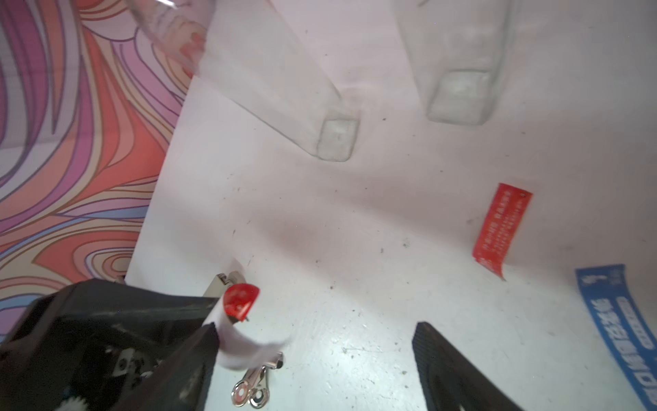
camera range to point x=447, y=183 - 0.21 meters
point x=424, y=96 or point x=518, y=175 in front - Point x=518, y=175
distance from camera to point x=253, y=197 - 0.35 meters
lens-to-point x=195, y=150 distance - 0.47 meters
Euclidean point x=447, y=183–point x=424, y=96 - 0.09 meters
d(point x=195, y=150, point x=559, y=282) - 0.54 meters
